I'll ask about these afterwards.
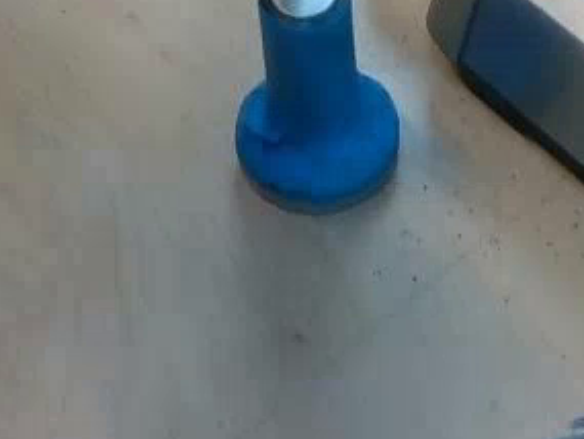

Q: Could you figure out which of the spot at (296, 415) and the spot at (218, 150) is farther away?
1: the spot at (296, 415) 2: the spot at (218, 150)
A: 2
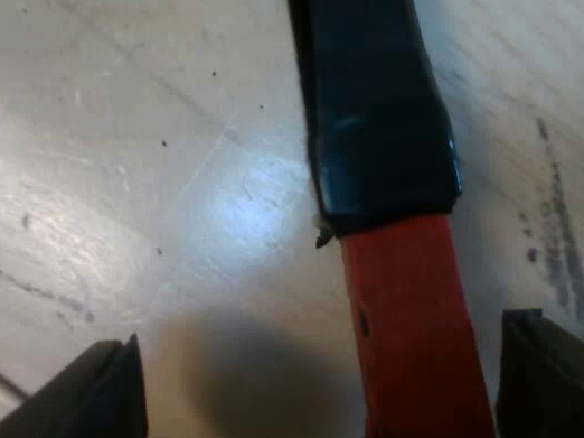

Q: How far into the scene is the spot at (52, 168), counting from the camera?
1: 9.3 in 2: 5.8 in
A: 2
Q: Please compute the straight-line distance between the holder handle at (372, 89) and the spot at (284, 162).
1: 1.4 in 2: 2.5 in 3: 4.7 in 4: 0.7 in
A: 1
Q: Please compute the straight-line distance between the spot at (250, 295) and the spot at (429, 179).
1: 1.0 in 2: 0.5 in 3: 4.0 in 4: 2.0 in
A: 4
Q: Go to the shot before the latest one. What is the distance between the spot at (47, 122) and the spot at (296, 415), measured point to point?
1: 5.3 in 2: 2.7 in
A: 1
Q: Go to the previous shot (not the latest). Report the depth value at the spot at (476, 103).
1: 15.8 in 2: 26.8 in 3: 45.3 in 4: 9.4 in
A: 1
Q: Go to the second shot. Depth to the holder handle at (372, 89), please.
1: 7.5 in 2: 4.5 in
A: 2
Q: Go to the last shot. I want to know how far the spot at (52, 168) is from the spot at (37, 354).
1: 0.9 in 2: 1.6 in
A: 2
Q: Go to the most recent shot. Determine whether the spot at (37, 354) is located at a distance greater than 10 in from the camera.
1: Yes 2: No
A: 2
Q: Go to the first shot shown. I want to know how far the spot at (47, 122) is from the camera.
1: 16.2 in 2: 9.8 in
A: 1
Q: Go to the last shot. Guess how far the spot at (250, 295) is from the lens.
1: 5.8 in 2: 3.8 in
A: 1
